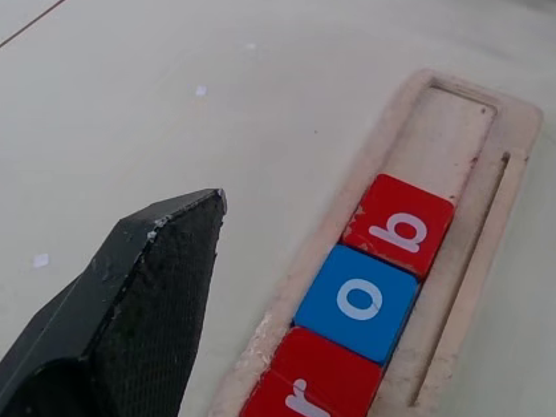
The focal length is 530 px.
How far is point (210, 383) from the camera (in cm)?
15.7
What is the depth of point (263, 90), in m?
0.23
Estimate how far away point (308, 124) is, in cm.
22.0
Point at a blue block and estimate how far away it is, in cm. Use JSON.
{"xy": [358, 302], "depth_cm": 16.5}
